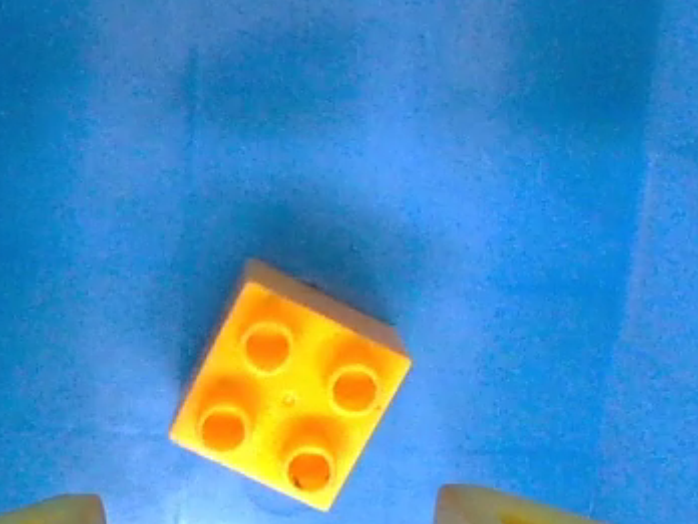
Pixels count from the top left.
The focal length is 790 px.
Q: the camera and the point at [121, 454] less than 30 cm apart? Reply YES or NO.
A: YES
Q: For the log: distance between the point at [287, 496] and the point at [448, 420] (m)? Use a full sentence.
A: The real-world distance between the point at [287, 496] and the point at [448, 420] is approximately 0.036 m.
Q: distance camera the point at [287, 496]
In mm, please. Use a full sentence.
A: The camera sees the point at [287, 496] at a depth of 162 mm.
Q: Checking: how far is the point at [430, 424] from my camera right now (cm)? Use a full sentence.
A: The point at [430, 424] has a depth from the camera of 16.0 cm.
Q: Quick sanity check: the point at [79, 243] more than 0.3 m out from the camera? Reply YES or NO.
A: NO
